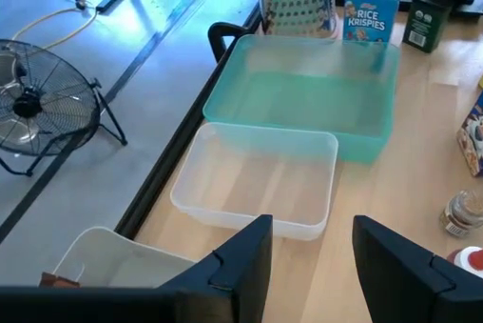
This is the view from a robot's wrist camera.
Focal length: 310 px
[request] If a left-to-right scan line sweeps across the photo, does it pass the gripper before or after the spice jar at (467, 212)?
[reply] Before
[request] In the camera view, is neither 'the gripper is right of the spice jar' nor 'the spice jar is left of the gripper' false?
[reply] No
